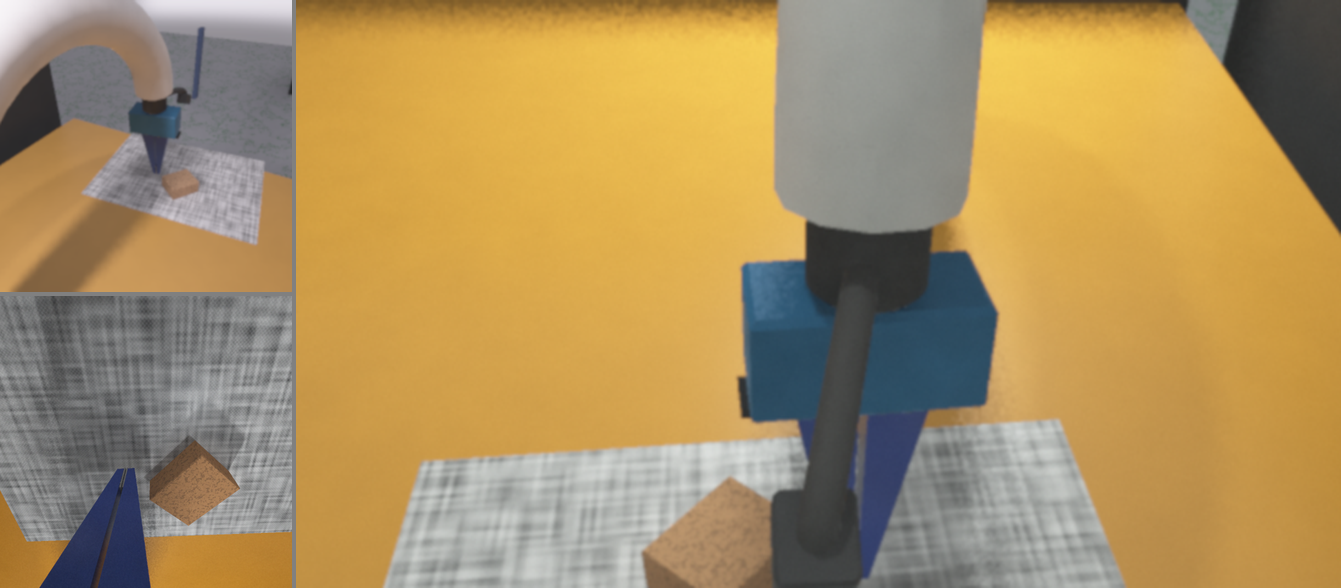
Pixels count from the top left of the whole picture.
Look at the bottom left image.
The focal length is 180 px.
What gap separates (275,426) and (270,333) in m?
0.079

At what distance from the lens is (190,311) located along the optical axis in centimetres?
12.3

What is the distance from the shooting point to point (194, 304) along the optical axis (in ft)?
0.399

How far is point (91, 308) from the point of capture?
4.97 inches

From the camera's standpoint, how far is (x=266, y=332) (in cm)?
12.6

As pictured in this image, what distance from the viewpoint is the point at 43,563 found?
0.846 ft

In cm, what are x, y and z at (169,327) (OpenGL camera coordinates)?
(1.8, 8.3, -12.8)

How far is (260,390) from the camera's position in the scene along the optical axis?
0.144 meters

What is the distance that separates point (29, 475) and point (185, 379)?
180 millimetres

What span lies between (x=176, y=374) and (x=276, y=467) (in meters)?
0.143

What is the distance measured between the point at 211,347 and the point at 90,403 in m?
0.107

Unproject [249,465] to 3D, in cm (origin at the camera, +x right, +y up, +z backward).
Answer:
(10.8, -2.5, -17.7)

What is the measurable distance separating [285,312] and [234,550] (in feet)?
0.887

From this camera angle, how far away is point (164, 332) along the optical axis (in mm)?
130

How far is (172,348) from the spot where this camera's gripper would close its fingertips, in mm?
111

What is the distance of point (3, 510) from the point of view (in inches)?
8.45

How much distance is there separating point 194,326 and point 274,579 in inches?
14.72

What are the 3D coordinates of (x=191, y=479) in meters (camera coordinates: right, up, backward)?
(0.040, -0.032, -0.151)

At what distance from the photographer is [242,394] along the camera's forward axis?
146mm
